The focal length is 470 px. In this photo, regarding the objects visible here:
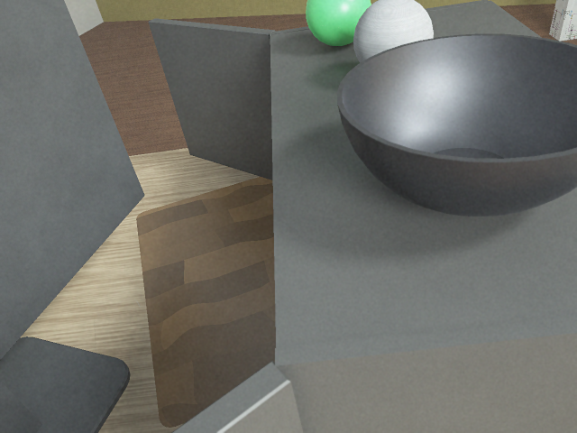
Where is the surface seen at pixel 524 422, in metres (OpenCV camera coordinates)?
(0.126, 0.110, 0.249)

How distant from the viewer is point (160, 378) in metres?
0.48

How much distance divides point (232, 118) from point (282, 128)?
0.33 meters

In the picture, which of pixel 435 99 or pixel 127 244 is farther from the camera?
pixel 127 244

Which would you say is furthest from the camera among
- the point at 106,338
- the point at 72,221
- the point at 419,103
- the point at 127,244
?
the point at 127,244

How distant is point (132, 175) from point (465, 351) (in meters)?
0.47

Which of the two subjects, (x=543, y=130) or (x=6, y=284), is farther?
(x=6, y=284)

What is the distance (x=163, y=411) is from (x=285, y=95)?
1.052 ft

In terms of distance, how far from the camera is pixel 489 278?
229 mm

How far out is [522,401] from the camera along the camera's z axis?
9.25 inches

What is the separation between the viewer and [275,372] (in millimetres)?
205

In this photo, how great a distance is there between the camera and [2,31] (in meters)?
0.39

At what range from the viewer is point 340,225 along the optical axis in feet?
0.90

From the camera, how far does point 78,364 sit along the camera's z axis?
492 mm

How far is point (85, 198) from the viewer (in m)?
0.50

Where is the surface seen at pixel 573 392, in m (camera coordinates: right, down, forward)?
(0.142, 0.088, 0.231)

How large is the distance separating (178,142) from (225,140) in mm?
1659
